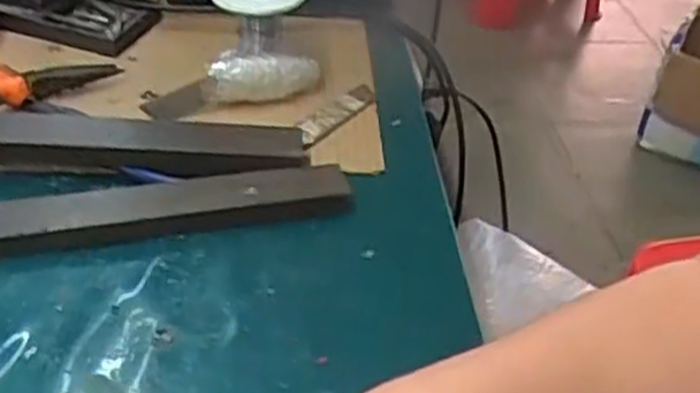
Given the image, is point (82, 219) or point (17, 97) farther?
point (17, 97)

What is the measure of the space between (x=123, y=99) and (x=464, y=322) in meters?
0.29

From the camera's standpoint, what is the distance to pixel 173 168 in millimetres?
513

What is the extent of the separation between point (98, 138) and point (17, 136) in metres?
0.05

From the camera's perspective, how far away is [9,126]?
0.52m

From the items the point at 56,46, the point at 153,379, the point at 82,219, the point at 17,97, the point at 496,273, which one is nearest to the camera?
the point at 153,379

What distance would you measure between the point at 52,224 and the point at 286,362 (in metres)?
0.16

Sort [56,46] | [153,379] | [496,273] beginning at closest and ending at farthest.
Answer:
[153,379]
[56,46]
[496,273]

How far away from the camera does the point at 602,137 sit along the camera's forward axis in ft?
6.83

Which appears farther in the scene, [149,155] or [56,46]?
[56,46]

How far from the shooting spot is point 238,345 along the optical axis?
426mm

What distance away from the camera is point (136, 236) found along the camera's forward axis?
47.9cm

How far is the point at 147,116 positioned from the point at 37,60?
0.14 meters

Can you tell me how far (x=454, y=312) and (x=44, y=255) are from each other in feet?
0.74

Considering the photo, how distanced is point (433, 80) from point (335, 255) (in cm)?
32.8

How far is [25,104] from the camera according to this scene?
0.57 metres

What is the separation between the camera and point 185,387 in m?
0.40

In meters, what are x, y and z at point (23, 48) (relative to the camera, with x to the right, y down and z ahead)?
(-0.249, -0.112, 0.645)

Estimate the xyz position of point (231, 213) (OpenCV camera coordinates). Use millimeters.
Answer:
(-67, 10, 488)

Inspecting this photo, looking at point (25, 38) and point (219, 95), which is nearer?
point (219, 95)

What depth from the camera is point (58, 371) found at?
0.41m

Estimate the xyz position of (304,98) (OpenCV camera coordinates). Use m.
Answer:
(-0.031, -0.067, 0.588)

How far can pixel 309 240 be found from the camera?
484mm
